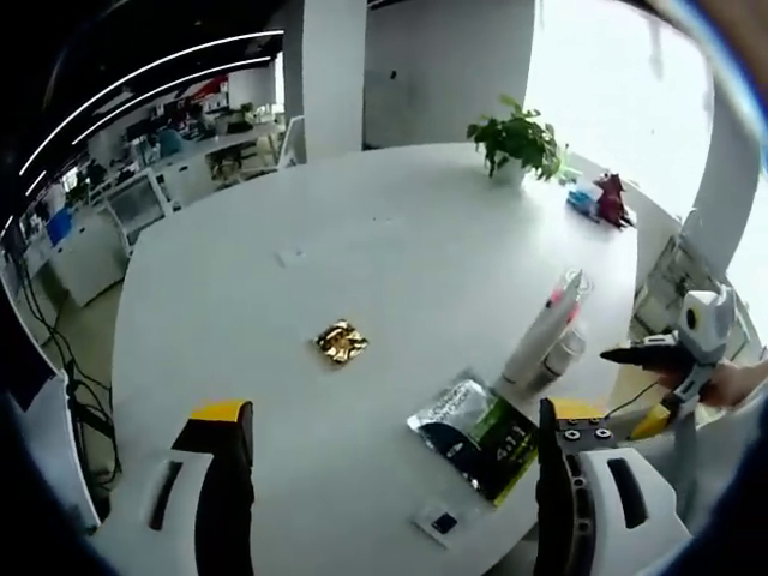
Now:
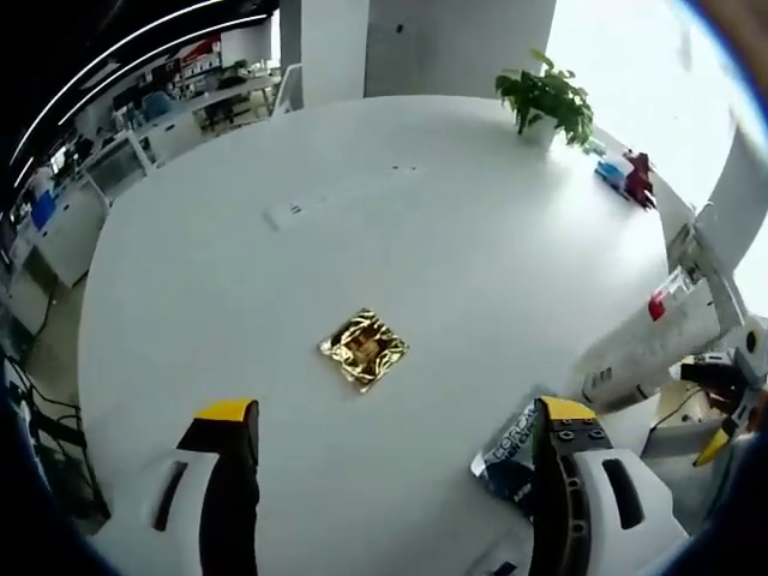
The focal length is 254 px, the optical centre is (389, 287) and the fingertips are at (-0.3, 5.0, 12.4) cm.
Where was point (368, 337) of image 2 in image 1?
[343, 336]
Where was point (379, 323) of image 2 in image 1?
[351, 328]
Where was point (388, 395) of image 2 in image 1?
[354, 372]
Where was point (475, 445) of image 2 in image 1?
[413, 408]
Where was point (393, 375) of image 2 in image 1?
[358, 359]
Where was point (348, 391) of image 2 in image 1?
[327, 368]
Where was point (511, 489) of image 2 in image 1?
[444, 446]
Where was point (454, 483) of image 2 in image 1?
[395, 435]
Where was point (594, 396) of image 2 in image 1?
[513, 376]
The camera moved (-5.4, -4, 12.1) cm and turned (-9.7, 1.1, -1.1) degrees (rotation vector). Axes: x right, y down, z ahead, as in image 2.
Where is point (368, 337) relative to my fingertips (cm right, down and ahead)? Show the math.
Same point in image 1: (343, 336)
Lens distortion: small
With the camera's turn undone = (343, 336) rotated by (9.7, -1.1, 1.1) degrees = (338, 292)
Parallax in y = 292 - 337 = -45 px
Pixels from centre = 292 - 287 = 5 px
Depth = (focal length * move down - pixels from centre * move ahead) / parallax = (254 * (-4) - 5 * 12.1) / (-45) = (-1016 - 60.5) / (-45) = -1076.5 / (-45) = 23.9 cm
Right of the camera = (x - centre x) * depth / focal length = (368 - 389) * 23.9 / 254 = -2.0 cm
Down from the camera = (y - centre y) * depth / focal length = (337 - 287) * 23.9 / 254 = 4.7 cm
Offset = (right, down, depth) - fingertips = (-2.0, 4.7, 23.9) - (-0.3, 5.0, 12.4) = (-1.7, -0.3, 11.5) cm
If I closed now, would that point be between the fingertips? no
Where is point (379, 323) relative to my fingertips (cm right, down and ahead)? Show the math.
Same point in image 1: (351, 328)
Lens distortion: small
With the camera's turn undone = (351, 328) rotated by (9.7, -1.1, 1.1) degrees = (346, 284)
Parallax in y = 284 - 323 = -39 px
Pixels from centre = 284 - 287 = -3 px
Depth = (focal length * move down - pixels from centre * move ahead) / parallax = (254 * (-4) - (-3) * 12.1) / (-39) = (-1016 - (-36.3)) / (-39) = -979.7 / (-39) = 25.1 cm
Right of the camera = (x - centre x) * depth / focal length = (379 - 389) * 25.1 / 254 = -1.0 cm
Down from the camera = (y - centre y) * depth / focal length = (323 - 287) * 25.1 / 254 = 3.6 cm
Offset = (right, down, depth) - fingertips = (-1.0, 3.6, 25.1) - (-0.3, 5.0, 12.4) = (-0.7, -1.4, 12.7) cm
If I closed now, would that point be between the fingertips? no
